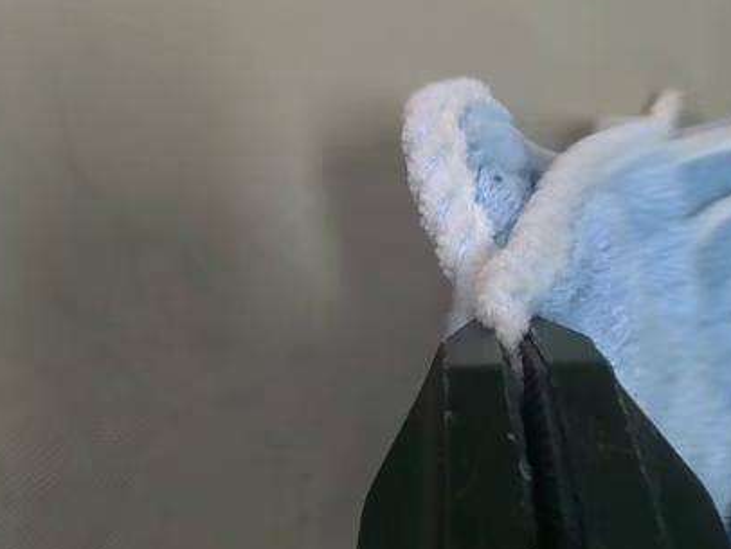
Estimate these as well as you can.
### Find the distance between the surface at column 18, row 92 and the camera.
4.9 in.

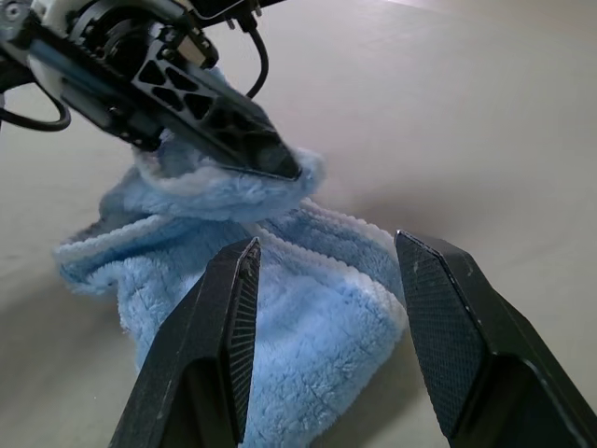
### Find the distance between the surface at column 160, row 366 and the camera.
2.4 in.

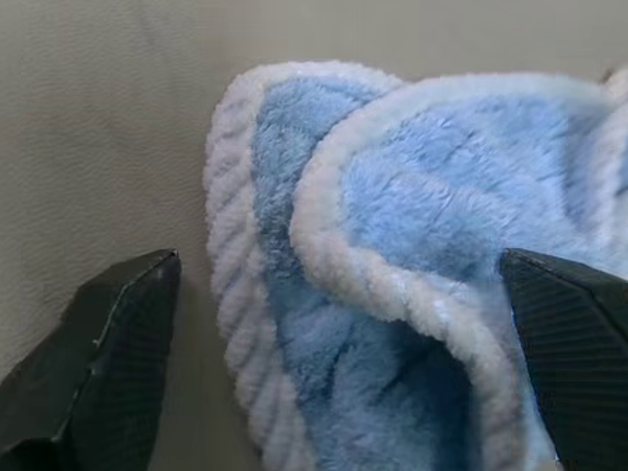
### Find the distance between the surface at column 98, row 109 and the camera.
3.9 in.

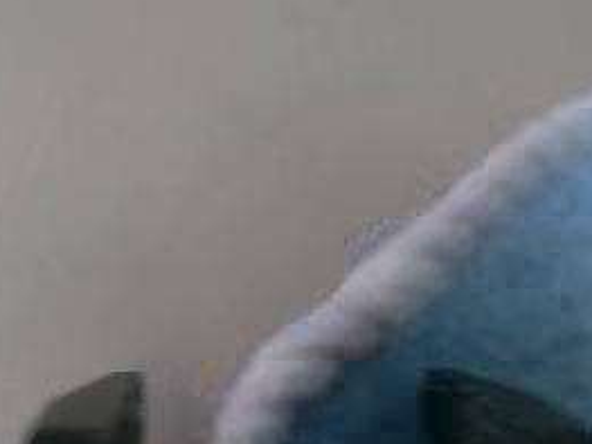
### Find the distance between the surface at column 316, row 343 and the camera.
3.9 in.

